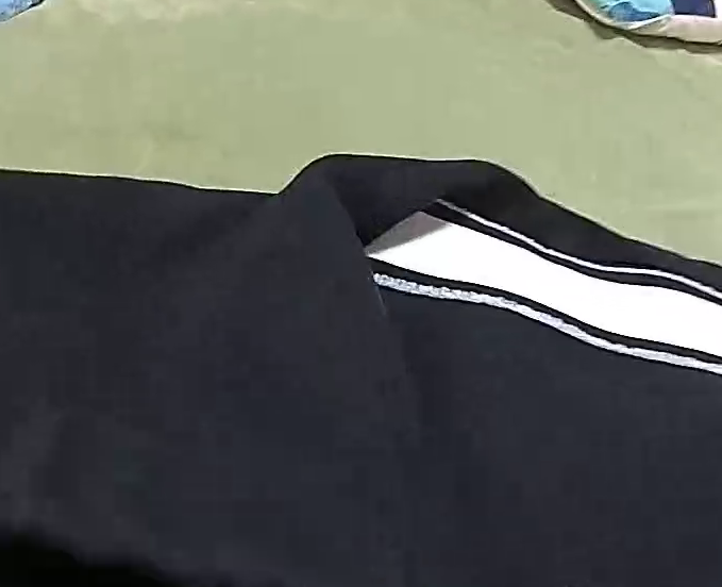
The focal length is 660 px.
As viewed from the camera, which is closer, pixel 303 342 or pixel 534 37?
pixel 303 342

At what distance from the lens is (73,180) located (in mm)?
243

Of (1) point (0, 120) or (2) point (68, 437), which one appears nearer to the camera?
(2) point (68, 437)

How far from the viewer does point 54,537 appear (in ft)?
0.39

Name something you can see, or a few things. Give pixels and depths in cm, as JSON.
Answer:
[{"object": "green bedspread", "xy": [313, 51], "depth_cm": 41.0}]

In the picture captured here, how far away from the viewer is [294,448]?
14.7cm

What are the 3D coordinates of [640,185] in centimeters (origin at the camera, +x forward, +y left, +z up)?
(33.7, -15.1, 6.5)

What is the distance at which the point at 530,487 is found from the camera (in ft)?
0.57

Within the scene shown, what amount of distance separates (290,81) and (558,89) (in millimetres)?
177

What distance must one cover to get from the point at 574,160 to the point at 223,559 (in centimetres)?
29.4

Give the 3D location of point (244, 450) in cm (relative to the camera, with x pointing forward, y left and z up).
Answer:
(14.5, 2.7, -3.5)

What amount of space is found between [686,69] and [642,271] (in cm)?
38.1

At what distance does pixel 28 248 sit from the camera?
0.21 metres

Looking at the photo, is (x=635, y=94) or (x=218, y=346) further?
(x=635, y=94)

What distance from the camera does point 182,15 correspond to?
452 millimetres

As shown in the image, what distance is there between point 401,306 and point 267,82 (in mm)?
210

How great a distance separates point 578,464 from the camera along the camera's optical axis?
0.595ft

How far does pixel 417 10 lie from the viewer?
502 millimetres
